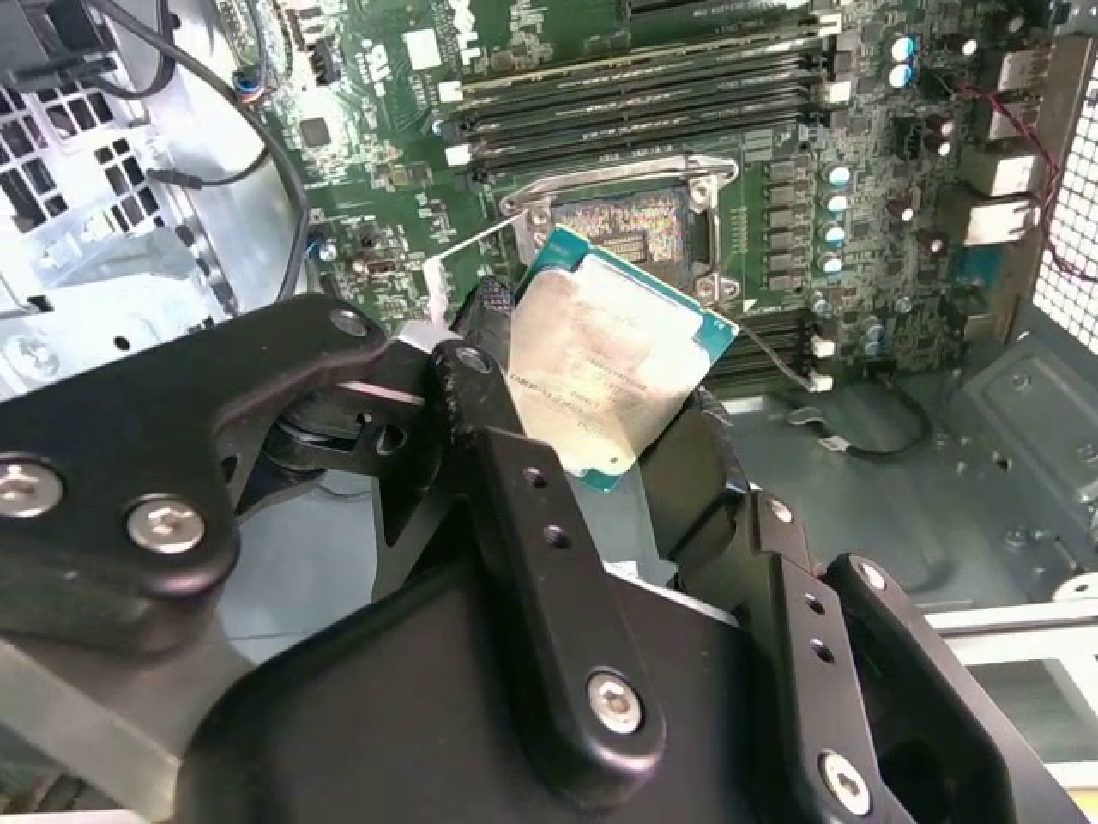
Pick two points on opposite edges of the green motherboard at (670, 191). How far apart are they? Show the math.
Real size ≈ 29.6 cm
Endpoints: (309, 191), (1030, 191)
Apparent size = 1030 - 309 = 721 px
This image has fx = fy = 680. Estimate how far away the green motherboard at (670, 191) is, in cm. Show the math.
Depth = focal length * real size / apparent size = 680 * 29.6 / 721 = 27.9 cm
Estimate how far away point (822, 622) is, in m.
0.091
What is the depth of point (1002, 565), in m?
0.249
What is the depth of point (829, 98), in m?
0.254
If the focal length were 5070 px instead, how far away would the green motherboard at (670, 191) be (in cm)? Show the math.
Depth = focal length * real size / apparent size = 5070 * 29.6 / 721 = 208.1 cm
